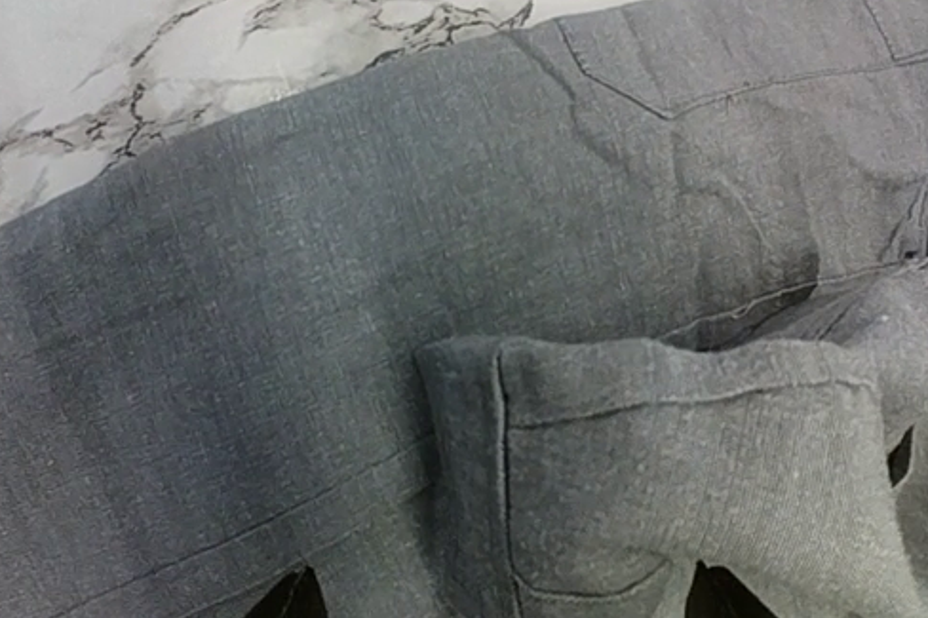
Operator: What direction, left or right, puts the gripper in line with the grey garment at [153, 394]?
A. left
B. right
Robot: A
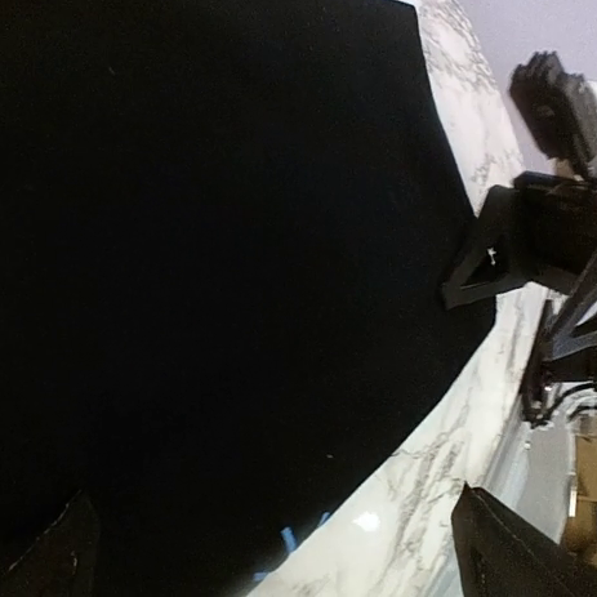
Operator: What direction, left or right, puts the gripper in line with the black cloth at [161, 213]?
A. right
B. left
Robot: B
